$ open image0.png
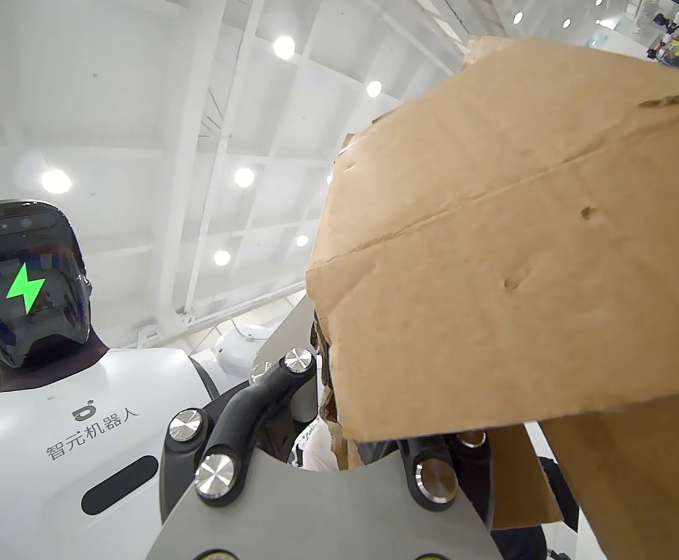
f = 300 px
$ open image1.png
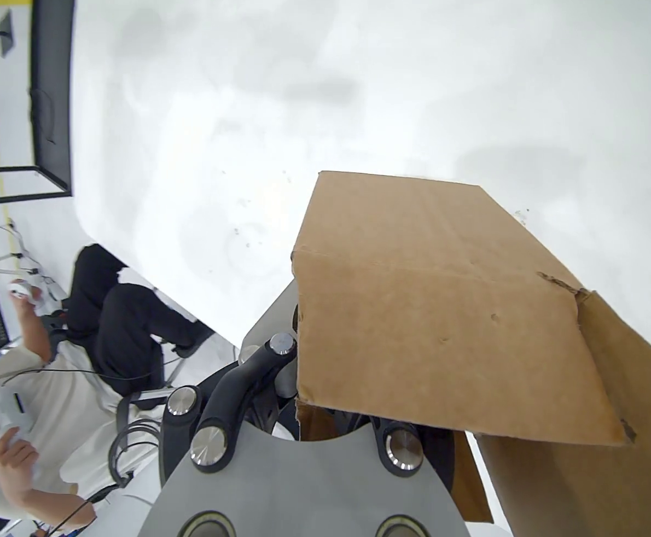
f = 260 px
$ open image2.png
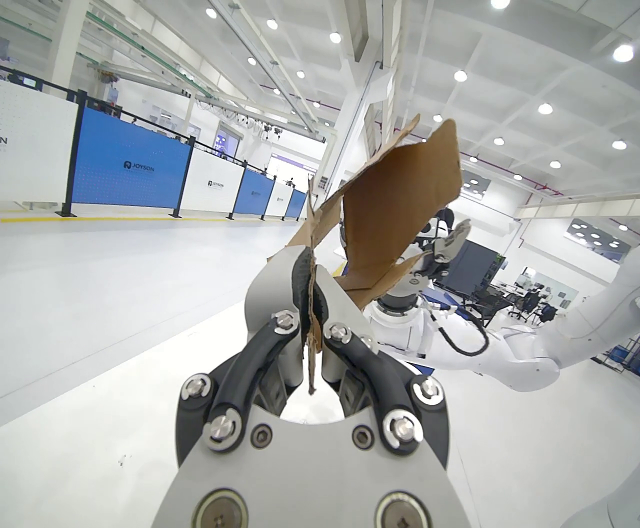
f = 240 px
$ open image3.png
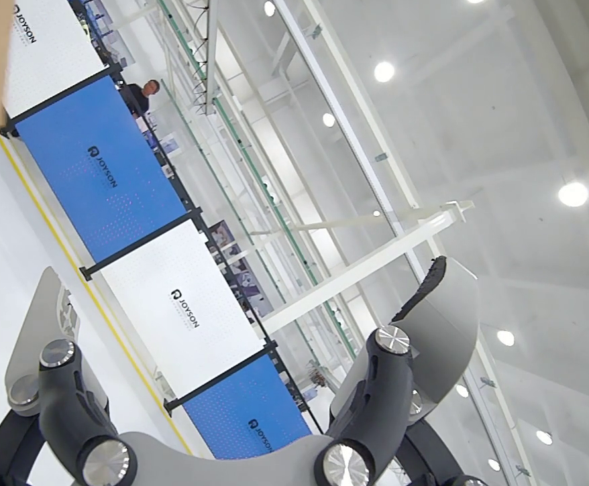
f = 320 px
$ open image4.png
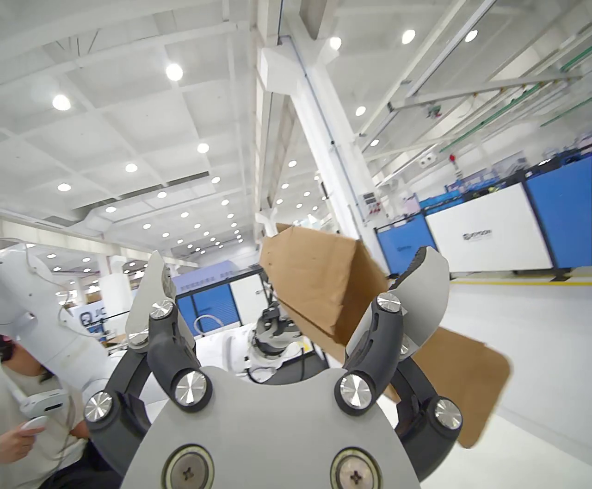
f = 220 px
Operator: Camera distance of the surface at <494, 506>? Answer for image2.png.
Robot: 1.138 meters
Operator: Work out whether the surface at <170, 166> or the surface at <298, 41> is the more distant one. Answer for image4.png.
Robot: the surface at <170, 166>
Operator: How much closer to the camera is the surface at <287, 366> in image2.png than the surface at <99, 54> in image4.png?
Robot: 2.246 meters
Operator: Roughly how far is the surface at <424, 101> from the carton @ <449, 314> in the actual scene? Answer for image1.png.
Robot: 0.197 meters
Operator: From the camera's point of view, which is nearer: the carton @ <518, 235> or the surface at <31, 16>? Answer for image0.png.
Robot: the carton @ <518, 235>
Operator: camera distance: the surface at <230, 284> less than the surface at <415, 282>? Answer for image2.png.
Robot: no
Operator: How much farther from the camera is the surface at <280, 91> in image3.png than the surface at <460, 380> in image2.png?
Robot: 3.183 meters
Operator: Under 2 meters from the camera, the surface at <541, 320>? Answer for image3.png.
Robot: no
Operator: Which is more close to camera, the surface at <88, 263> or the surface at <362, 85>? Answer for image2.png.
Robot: the surface at <88, 263>
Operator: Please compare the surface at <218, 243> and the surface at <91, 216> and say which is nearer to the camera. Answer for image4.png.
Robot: the surface at <91, 216>
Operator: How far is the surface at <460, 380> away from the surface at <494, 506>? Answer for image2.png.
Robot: 1.270 meters
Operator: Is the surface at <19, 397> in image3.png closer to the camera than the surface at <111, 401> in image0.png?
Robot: yes
